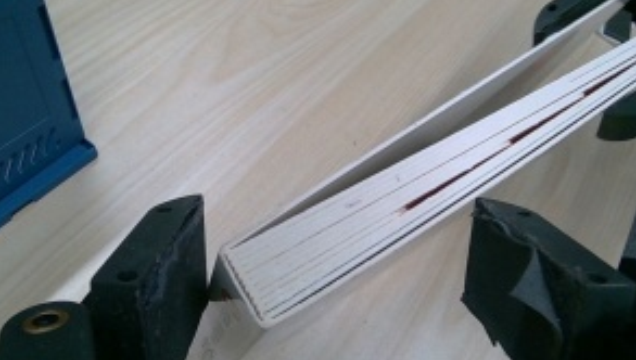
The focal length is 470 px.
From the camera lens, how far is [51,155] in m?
0.210

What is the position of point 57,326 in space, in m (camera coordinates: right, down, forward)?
(-0.037, 0.021, 0.063)

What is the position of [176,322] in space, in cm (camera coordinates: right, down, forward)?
(-2.5, 2.6, 8.2)

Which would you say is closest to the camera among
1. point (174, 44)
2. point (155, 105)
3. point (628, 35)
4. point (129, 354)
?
point (129, 354)

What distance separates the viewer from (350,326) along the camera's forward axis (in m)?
0.209

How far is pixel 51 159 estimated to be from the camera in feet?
0.695

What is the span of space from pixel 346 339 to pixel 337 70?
0.168 m

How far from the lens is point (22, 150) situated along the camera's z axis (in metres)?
0.196

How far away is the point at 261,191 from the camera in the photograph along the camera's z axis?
0.238 meters

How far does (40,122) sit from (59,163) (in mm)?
27

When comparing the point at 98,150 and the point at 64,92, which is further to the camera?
the point at 98,150

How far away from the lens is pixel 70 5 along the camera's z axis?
11.05 inches

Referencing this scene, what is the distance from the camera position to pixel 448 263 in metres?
0.239

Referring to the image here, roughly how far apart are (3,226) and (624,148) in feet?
1.184

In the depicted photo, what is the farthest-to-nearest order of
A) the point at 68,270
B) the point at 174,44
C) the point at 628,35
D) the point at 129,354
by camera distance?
the point at 628,35 > the point at 174,44 > the point at 68,270 > the point at 129,354

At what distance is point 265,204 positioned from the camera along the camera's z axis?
0.767 feet

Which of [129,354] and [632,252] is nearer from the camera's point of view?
[129,354]

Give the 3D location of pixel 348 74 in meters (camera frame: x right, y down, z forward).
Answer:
(0.019, -0.065, 0.299)

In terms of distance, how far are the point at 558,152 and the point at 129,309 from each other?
0.974 ft

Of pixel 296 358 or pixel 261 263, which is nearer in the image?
pixel 261 263

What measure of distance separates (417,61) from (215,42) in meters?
0.132

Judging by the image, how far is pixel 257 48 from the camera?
0.295 metres

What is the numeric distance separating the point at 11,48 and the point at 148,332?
0.142 meters
